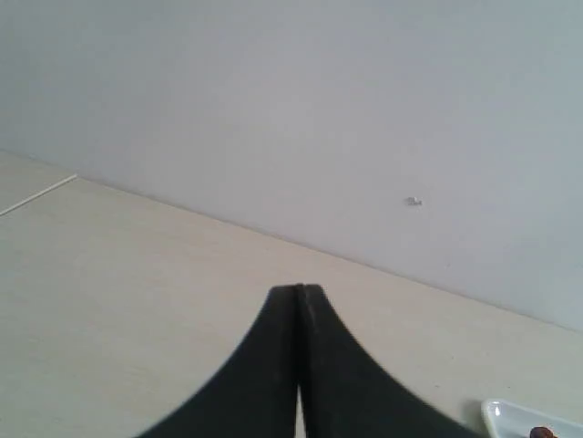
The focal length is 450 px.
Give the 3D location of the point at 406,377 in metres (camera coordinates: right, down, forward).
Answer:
(0.125, 0.190, 0.482)

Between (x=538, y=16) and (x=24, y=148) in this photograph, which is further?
(x=24, y=148)

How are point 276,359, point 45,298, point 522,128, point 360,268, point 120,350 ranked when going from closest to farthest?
point 276,359
point 120,350
point 45,298
point 522,128
point 360,268

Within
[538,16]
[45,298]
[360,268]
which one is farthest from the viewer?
[360,268]

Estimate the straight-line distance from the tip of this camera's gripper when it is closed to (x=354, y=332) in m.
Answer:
0.438

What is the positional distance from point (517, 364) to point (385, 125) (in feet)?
1.158

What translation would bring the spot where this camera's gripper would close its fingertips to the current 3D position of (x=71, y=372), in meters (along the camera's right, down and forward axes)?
(-0.178, 0.108, 0.247)

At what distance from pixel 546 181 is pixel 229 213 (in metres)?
0.468

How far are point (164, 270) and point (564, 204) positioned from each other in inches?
21.98

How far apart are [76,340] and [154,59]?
15.83 inches

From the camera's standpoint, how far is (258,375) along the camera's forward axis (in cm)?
7.5

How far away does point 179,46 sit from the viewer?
629 millimetres

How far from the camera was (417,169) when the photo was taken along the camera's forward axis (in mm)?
655

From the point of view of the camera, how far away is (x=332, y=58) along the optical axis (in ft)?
2.004

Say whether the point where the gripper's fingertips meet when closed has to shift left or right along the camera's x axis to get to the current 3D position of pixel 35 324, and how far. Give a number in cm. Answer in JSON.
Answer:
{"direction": "left", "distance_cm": 22.8}

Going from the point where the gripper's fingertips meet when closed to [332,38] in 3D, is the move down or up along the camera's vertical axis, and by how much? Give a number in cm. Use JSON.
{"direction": "up", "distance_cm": 24.5}

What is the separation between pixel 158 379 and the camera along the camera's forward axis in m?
0.385

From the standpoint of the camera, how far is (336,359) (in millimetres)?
80

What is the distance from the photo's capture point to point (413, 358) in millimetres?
518

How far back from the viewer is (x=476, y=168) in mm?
643

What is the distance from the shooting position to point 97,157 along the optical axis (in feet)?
2.330

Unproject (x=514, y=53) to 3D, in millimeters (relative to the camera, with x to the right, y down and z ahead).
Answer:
(288, -186, 582)

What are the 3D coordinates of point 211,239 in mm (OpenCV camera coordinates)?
(-113, 59, 650)

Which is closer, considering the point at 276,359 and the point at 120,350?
the point at 276,359

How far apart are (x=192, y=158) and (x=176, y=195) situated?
7.1cm

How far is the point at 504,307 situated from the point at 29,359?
25.75 inches

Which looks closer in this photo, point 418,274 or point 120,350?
point 120,350
